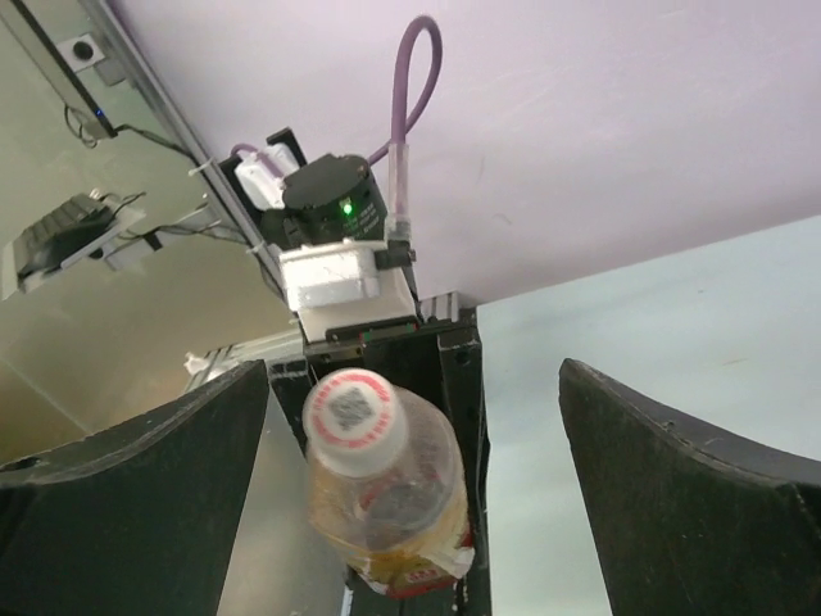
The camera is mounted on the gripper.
The distance from the gripper fingertips to the white cap is what?
A) 28 mm
B) 15 mm
Answer:
A
